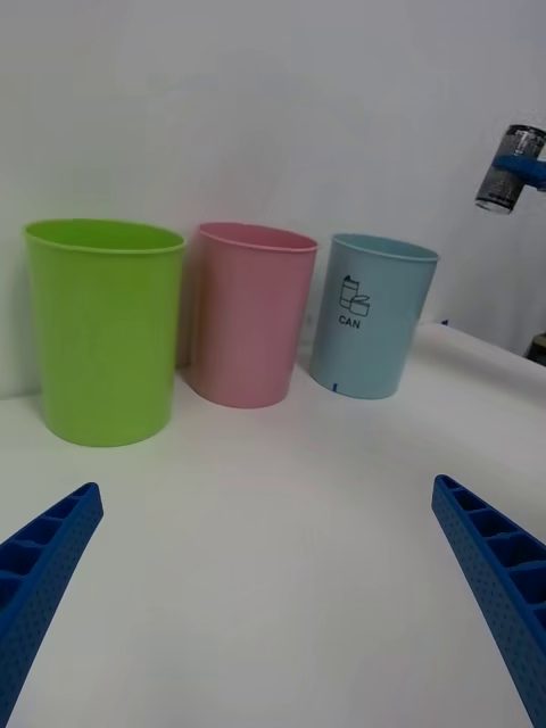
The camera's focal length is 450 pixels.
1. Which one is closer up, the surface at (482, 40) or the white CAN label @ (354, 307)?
The white CAN label @ (354, 307), by the look of it.
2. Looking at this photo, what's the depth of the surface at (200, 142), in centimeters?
I'd say 54.0 centimeters.
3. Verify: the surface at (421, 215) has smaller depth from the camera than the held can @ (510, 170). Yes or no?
no
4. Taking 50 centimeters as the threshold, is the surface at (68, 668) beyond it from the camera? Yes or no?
no
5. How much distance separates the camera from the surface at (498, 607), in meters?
0.105 meters, roughly.
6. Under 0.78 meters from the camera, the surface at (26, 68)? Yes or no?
yes
